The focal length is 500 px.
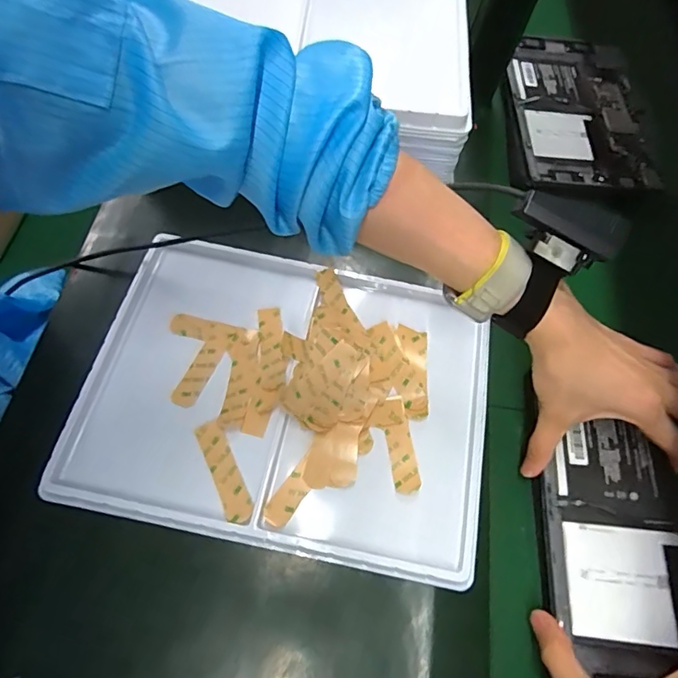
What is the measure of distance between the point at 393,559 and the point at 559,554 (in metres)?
0.12

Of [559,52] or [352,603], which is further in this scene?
[559,52]

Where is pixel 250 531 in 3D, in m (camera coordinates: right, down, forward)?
(-0.064, 0.139, 0.367)

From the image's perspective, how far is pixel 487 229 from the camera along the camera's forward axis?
0.32 m

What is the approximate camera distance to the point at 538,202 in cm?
31.3

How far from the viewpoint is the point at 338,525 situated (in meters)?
0.38

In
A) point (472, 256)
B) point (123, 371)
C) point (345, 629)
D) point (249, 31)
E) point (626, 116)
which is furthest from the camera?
point (626, 116)

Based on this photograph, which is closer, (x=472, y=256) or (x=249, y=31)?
(x=249, y=31)

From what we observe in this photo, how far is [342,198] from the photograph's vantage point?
28.5 cm

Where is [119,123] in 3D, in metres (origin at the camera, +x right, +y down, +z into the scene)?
(-0.111, -0.109, 0.249)

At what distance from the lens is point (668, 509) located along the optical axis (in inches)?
15.01

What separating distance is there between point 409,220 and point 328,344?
15.5 cm

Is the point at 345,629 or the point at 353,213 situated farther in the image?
the point at 345,629

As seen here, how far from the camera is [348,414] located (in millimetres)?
405

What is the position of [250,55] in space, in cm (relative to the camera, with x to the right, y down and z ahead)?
(-4.5, -14.5, 24.8)

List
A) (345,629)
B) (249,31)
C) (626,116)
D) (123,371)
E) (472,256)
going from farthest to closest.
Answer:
1. (626,116)
2. (123,371)
3. (345,629)
4. (472,256)
5. (249,31)

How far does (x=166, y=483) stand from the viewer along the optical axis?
0.38 m

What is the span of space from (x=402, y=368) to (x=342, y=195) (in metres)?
0.19

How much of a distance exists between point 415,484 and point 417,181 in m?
0.22

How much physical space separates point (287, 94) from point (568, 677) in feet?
1.27

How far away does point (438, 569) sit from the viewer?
36.3cm

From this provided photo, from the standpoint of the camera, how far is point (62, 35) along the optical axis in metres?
0.22

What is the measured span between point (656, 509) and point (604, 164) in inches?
14.39
